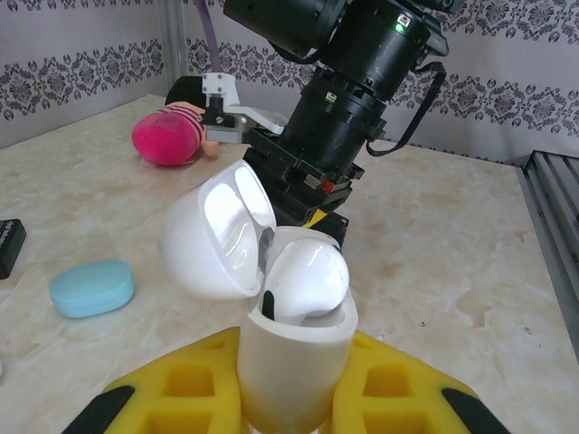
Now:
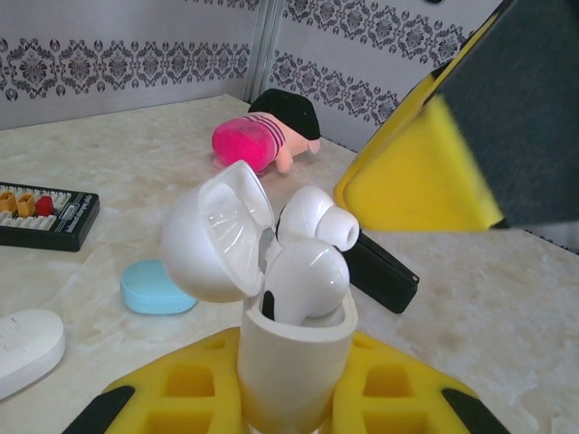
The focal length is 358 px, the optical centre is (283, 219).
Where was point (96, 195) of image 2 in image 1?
[17, 220]
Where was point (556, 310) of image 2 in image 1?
[488, 218]
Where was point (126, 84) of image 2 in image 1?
[36, 107]
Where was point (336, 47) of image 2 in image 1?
hidden
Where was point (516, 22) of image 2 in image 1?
moved
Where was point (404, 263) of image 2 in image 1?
[340, 211]
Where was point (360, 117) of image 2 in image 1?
[285, 85]
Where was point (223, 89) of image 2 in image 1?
[144, 90]
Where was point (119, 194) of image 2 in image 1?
[46, 215]
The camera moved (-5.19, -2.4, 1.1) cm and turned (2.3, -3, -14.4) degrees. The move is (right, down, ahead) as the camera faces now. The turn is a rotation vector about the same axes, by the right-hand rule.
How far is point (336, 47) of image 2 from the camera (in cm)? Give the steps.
Same point in image 1: hidden, so can't triangulate
Depth by eye ≈ 70.0 cm
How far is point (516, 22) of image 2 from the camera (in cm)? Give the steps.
Same point in image 1: it moved, so can't triangulate
Depth by eye ≈ 7.4 cm
